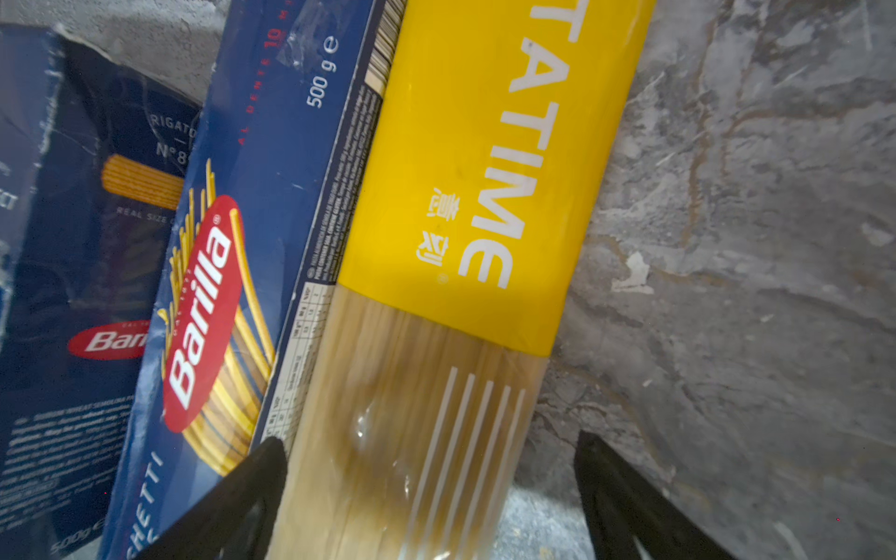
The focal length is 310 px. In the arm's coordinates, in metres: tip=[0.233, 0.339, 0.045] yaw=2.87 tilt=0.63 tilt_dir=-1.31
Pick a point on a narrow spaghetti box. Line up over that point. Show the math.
Narrow spaghetti box: pixel (294, 101)
Where the gripper would land: (428, 445)
Gap right in the picture ≈ -0.042 m
Gap up in the picture ≈ 0.107 m
Picture right, in the arm's axes = (cos(yaw), sin(yaw)) = (cos(2.87), sin(2.87)) = (-0.963, 0.268)
Picture up, in the arm's axes = (-sin(yaw), cos(yaw)) = (-0.268, -0.963)
Move = gap right · picture right + gap up · picture up = -0.042 · (-0.963, 0.268) + 0.107 · (-0.268, -0.963) = (0.012, -0.114) m
New position = tip + move = (0.233, 0.339) + (0.012, -0.114) = (0.245, 0.225) m
Distance to move = √(0.012² + (-0.114)²) = 0.115 m
Lined up to begin with (within 0.02 m)? 0.115 ≥ 0.02, so no
